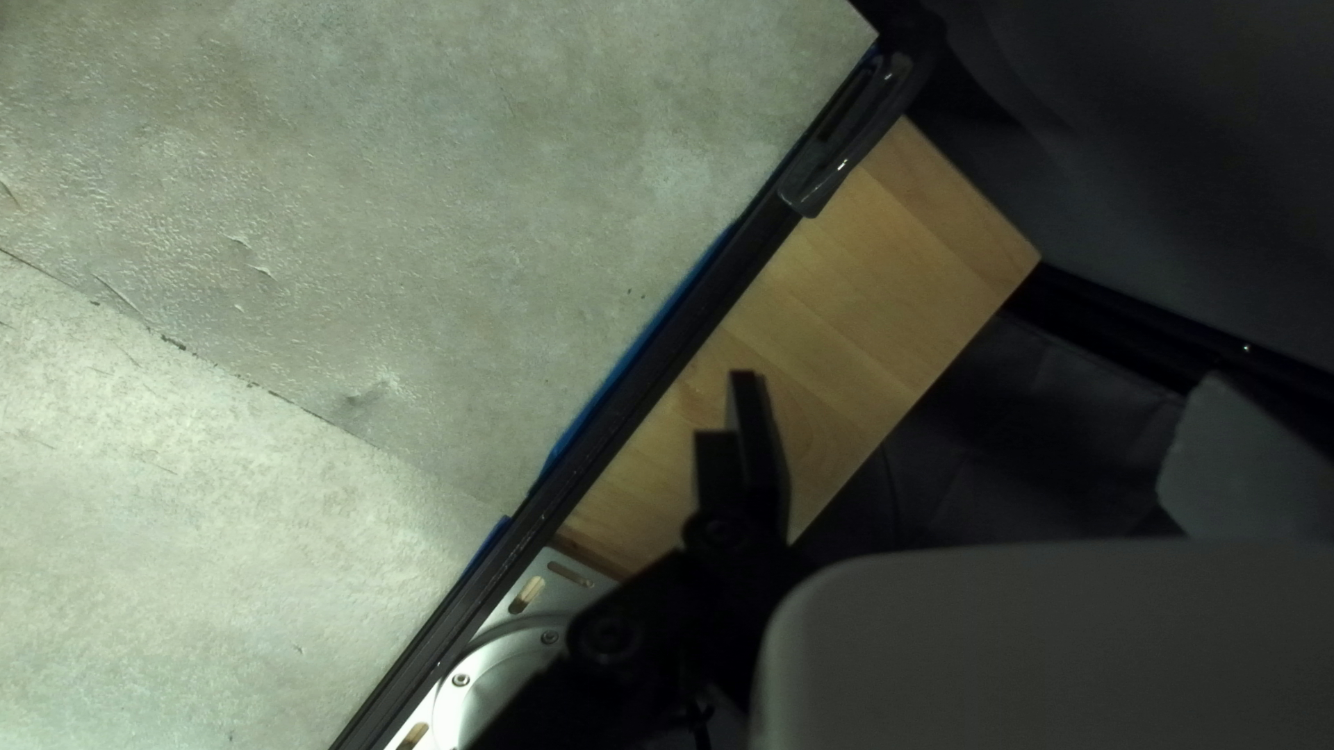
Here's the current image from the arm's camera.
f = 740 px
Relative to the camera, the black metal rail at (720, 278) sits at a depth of 14 inches.
